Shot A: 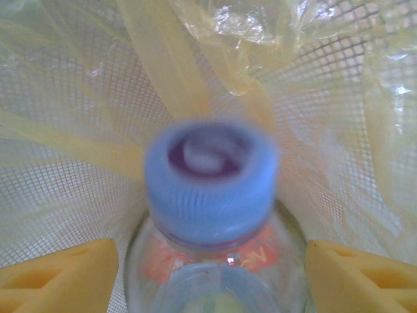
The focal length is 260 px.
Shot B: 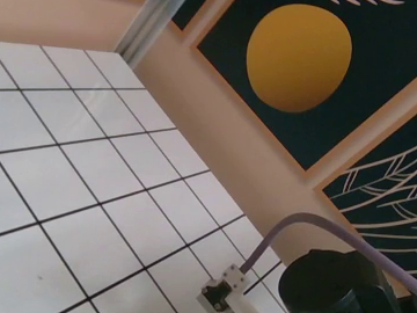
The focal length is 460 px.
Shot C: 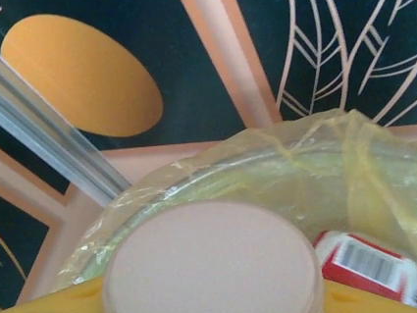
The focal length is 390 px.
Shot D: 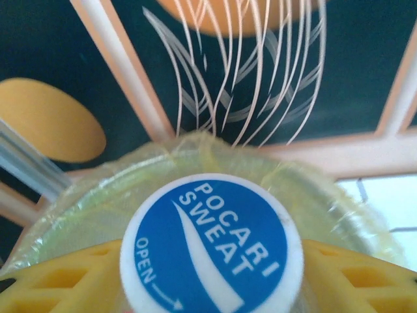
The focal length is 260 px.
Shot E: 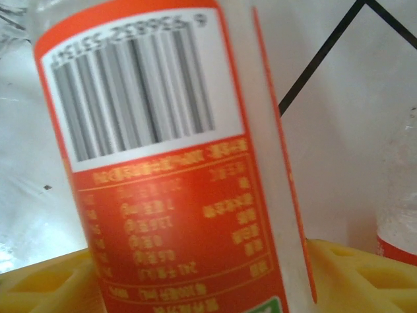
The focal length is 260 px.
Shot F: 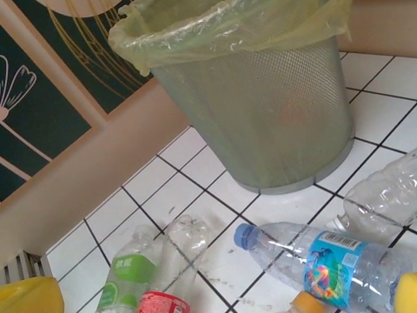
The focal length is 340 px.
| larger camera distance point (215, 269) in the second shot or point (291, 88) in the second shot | point (291, 88) in the second shot |
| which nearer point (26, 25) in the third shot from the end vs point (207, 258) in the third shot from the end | point (207, 258) in the third shot from the end |
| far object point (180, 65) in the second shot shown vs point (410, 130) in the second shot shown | point (180, 65) in the second shot shown |
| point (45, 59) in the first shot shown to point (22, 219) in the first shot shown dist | 10.1 cm |
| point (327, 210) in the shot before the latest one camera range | 11.3 cm |
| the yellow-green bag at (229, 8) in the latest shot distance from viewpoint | 30.7 cm |
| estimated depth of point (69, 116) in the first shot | 13.8 cm |
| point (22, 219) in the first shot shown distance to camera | 15.3 cm |
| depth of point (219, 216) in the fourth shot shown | 7.5 cm |
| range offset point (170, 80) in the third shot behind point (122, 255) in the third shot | 30.6 cm |
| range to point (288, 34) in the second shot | 79.7 cm |
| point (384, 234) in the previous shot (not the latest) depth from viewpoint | 11.6 cm |
